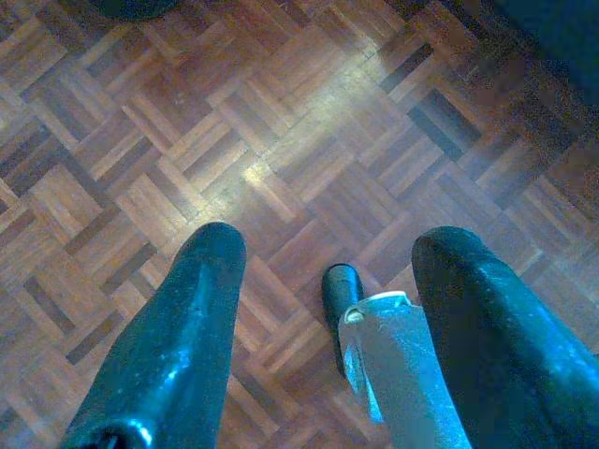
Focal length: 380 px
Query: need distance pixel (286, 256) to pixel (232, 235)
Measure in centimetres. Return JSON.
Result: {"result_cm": 58.0}
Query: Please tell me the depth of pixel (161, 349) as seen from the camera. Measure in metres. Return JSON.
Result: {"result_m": 0.056}
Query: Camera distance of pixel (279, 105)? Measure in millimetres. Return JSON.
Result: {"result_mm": 687}
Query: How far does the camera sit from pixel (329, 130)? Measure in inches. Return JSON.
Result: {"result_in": 26.9}
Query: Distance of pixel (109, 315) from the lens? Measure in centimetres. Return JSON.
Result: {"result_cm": 66.7}
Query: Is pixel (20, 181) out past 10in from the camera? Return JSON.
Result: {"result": true}
